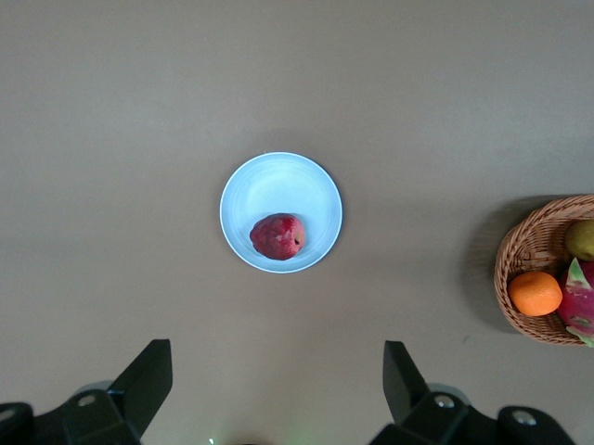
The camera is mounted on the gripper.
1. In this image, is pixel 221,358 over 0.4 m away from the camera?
yes
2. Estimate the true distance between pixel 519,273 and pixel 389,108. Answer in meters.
about 0.356 m
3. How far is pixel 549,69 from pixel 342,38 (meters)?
about 0.328 m
